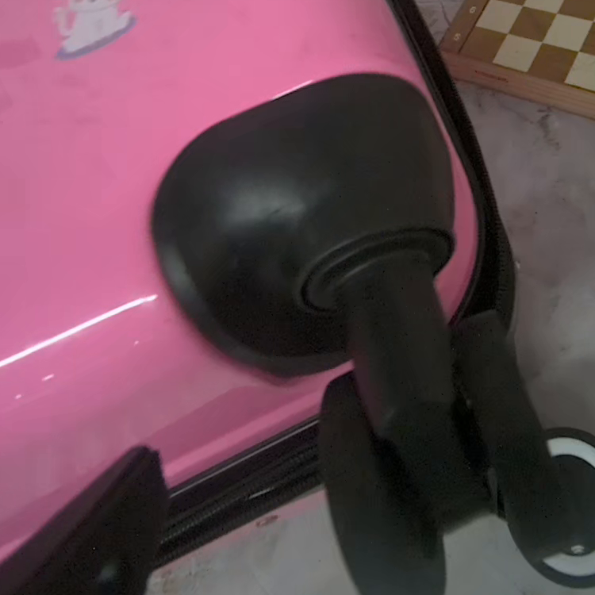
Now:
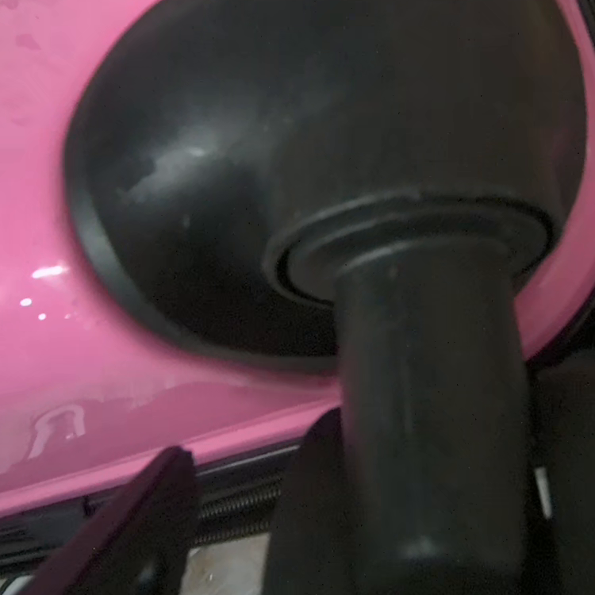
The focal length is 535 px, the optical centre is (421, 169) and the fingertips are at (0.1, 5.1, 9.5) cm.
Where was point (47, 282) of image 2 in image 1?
[145, 307]
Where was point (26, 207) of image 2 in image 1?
[123, 261]
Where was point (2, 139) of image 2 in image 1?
[84, 215]
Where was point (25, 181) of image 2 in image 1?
[119, 244]
